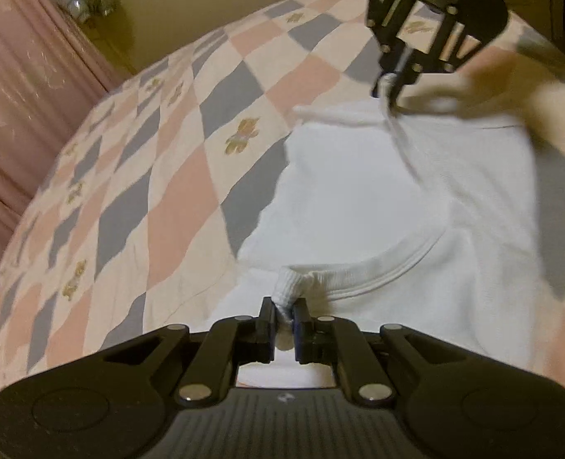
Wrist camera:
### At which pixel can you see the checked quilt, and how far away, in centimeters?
<135, 181>, 50.4 centimeters

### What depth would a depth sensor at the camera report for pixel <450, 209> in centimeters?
20.4

